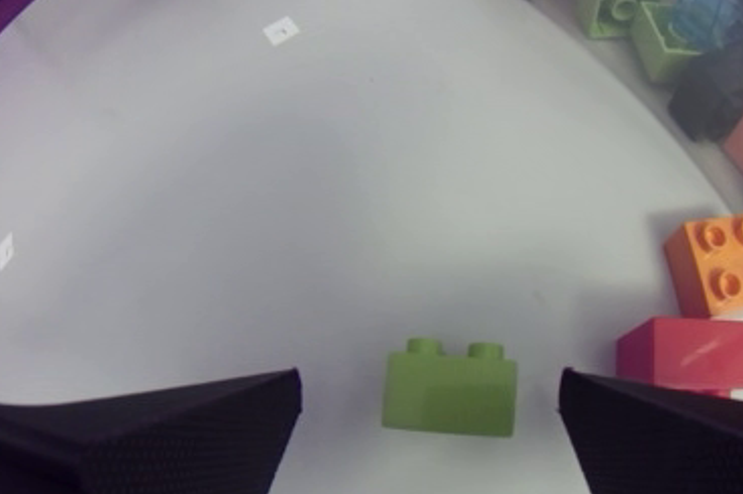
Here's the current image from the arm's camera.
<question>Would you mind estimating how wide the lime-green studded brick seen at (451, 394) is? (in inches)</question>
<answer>0.8 inches</answer>
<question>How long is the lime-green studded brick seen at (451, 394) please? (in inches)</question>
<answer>1.2 inches</answer>
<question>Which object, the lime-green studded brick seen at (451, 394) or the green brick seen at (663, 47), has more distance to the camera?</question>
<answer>the green brick</answer>
